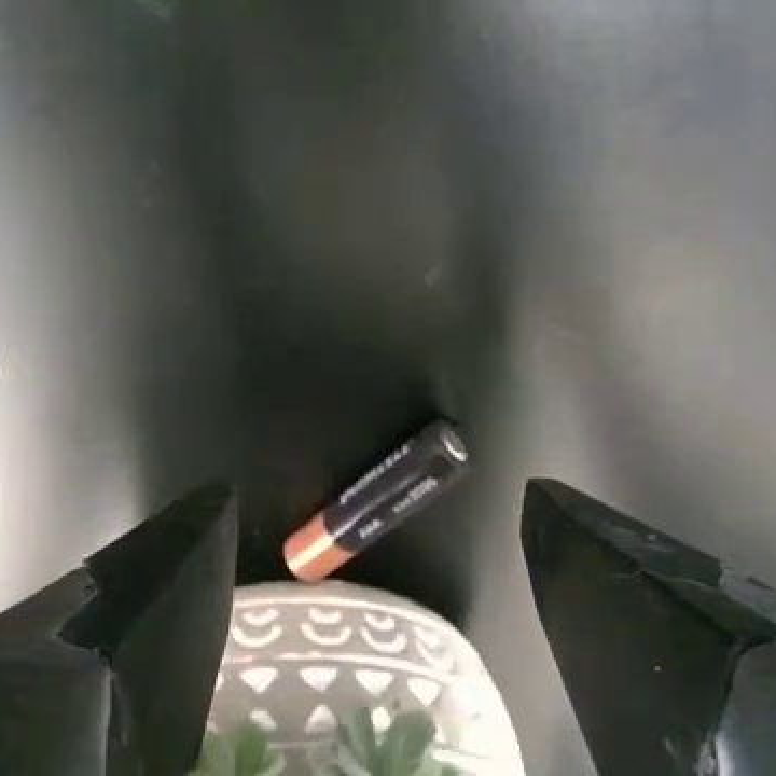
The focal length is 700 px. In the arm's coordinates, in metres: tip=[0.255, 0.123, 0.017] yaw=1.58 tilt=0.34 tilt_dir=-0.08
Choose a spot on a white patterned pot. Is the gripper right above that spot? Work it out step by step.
White patterned pot: at (358, 680)
Spot straight below the gripper: (375, 450)
Offset right in the image ≈ -0.002 m
Offset up in the image ≈ -0.022 m
Image right, in the arm's axes = (cos(yaw), sin(yaw)) = (cos(1.58), sin(1.58)) = (-0.009, 1.000)
Image up, in the arm's axes = (-sin(yaw), cos(yaw)) = (-1.000, -0.009)
Move = offset right × image right + offset up × image up = -0.002 × (-0.009, 1.000) + (-0.022) × (-1.000, -0.009) = (0.022, -0.002) m
Goal = tip + move = (0.255, 0.123) + (0.022, -0.002) = (0.277, 0.121) m
Distance to move = √(0.022² + (-0.002)²) = 0.022 m
Lined up (within 0.02 m)? 0.022 ≥ 0.02, so no
